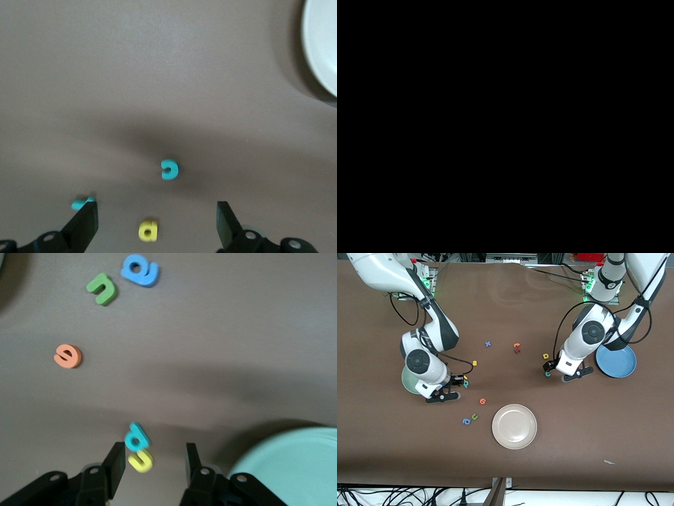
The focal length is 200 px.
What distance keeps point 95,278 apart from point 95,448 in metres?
0.192

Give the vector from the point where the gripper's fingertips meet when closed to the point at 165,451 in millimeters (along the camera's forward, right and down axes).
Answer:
(80, 6, 25)

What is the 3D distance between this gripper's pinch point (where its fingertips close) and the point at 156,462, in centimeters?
9.3

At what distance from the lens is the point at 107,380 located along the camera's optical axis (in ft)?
0.755

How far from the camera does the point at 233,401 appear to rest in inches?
8.86

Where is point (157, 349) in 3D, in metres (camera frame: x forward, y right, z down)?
(0.220, -0.014, -0.033)

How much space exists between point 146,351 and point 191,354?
1.95 inches

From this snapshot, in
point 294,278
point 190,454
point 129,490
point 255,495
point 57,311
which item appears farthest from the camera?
point 129,490

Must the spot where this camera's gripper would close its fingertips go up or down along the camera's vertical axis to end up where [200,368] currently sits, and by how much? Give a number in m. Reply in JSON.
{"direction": "up", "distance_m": 0.072}

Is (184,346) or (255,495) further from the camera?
(184,346)

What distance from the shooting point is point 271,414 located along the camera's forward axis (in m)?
0.225

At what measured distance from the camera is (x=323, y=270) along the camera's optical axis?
0.193 meters

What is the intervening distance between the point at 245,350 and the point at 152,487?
0.199m

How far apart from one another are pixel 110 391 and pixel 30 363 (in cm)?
9.8

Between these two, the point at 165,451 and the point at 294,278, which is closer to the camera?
the point at 294,278

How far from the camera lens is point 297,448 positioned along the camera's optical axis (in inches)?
8.82

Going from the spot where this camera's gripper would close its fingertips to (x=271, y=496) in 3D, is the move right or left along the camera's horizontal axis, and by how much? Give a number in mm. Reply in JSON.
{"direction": "right", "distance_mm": 58}

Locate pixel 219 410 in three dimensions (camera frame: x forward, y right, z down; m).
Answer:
(0.228, 0.055, 0.034)

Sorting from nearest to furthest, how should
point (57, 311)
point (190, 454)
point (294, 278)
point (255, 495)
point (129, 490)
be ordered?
point (255, 495) → point (190, 454) → point (294, 278) → point (57, 311) → point (129, 490)

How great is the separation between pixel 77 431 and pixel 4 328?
141 mm

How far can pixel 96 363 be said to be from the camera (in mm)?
227

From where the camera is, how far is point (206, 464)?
0.797 feet

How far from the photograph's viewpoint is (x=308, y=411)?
22.1 cm

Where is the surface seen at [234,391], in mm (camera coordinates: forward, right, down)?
(223, 71, 11)

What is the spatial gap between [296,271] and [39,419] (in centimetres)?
32.4

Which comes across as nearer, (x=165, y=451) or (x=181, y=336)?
(x=181, y=336)

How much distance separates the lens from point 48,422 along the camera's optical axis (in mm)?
246
